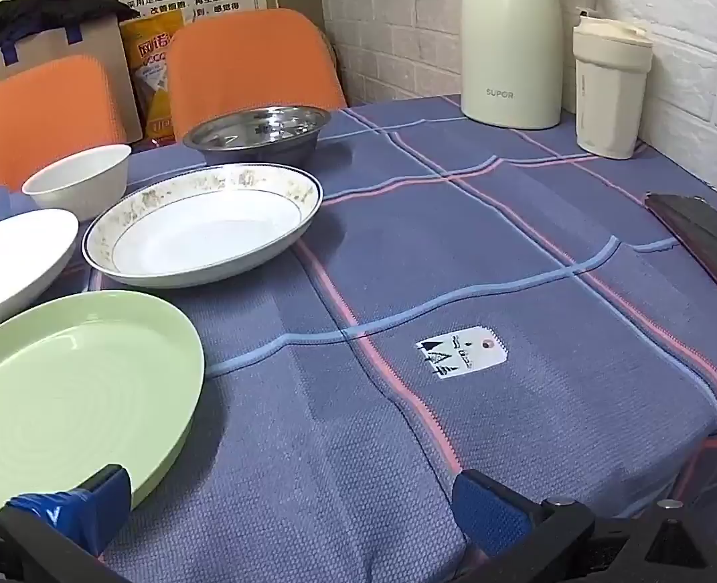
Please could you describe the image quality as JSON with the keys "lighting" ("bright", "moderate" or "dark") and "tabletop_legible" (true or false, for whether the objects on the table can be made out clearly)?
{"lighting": "bright", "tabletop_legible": true}
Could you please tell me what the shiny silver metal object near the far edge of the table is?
A metal bowl
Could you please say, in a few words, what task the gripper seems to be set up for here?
Handling dishes on a table
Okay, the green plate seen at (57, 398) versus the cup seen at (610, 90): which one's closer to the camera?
It looks like the green plate is nearer.
